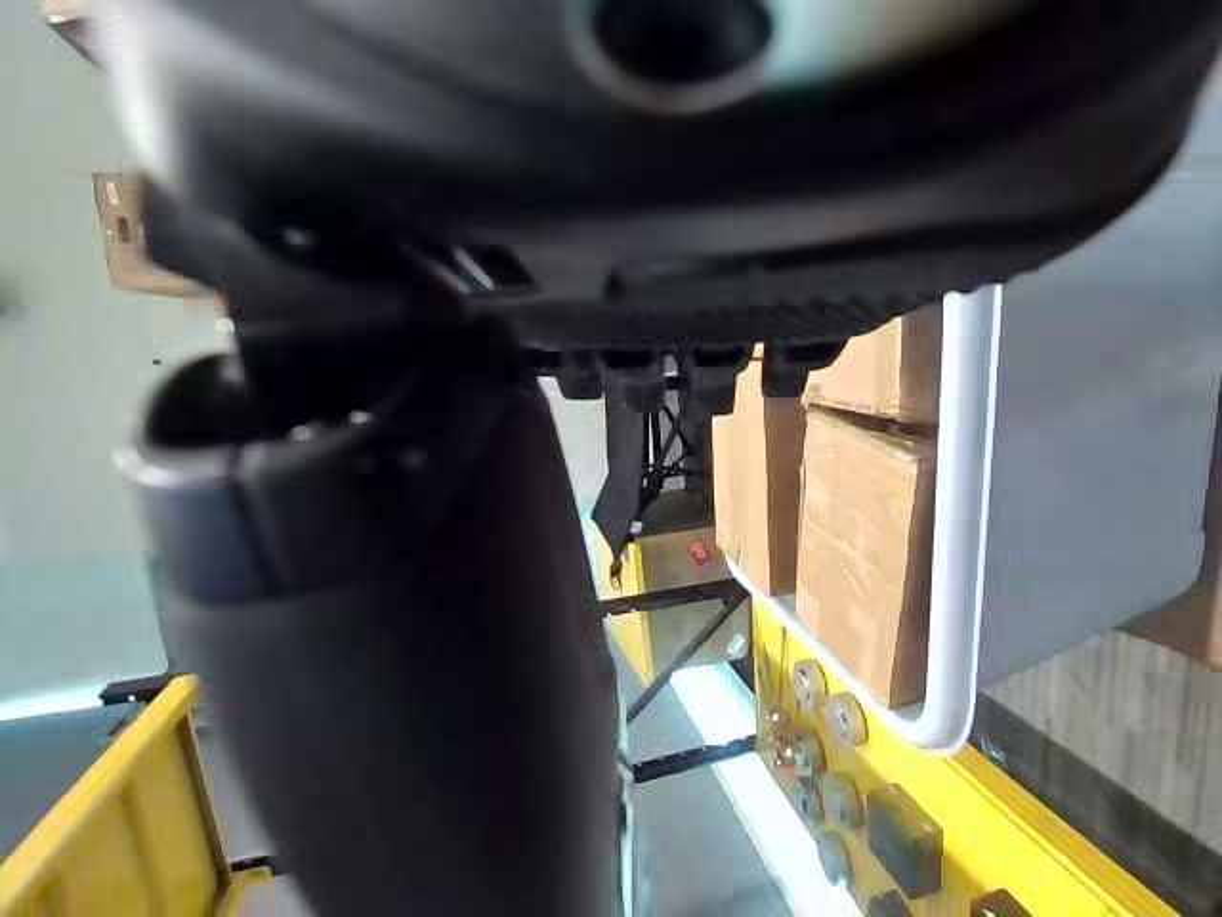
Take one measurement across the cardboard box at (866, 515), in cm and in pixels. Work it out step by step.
Actual size: about 20.7 cm
Edges: (859, 681), (871, 425)
Size in pixels = sqrt((871 - 859)^2 + (681 - 425)^2) = 256 px
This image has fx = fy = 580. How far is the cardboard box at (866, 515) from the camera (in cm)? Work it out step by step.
Depth = focal length * actual size / size in pixels = 580 * 20.7 / 256 = 46.9 cm
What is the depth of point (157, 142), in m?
0.04
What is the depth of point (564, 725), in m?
0.07
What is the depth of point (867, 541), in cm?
44.0
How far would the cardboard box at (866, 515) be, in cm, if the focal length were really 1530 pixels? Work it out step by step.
Depth = focal length * actual size / size in pixels = 1530 * 20.7 / 256 = 123.7 cm
